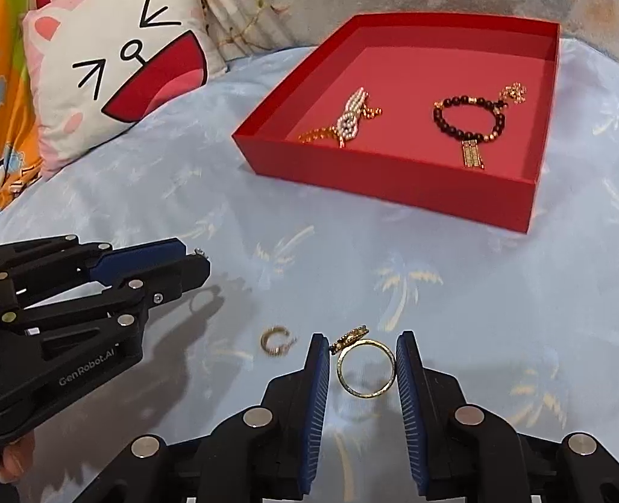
the point at x=489, y=428 vs the point at x=513, y=294 nearer: the point at x=489, y=428
camera depth of the point at x=442, y=424: 7.5 cm
the point at x=550, y=242 ↔ the point at x=484, y=334 distance: 8.1 cm
the point at x=550, y=242 z-depth: 19.8 cm
less depth (the point at x=484, y=334 vs the point at x=217, y=352): the point at x=484, y=334
